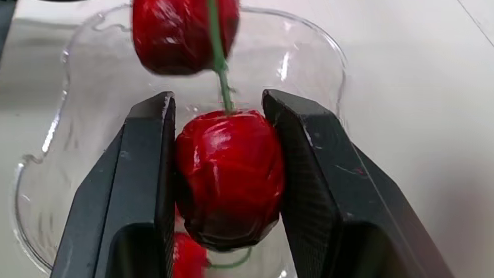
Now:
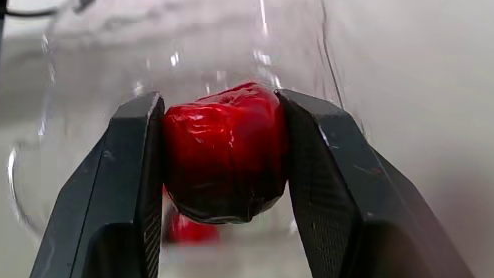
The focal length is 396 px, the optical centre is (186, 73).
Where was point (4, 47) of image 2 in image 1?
[10, 40]
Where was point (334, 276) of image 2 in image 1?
on the gripper
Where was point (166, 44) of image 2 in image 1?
hidden
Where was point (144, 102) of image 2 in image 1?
on the gripper
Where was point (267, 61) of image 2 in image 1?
hidden
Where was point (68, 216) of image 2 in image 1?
on the gripper
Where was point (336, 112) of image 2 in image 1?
on the gripper
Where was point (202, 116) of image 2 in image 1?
on the gripper
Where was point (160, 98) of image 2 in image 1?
on the gripper
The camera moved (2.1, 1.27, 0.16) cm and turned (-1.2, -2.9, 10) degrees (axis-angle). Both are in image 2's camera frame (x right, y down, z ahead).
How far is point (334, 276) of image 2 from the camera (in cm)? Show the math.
In image 1: it moves with the camera, so can't triangulate
Depth ≈ 6.4 cm
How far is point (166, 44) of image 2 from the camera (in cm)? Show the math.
In image 1: hidden, so can't triangulate
Depth ≈ 30.3 cm
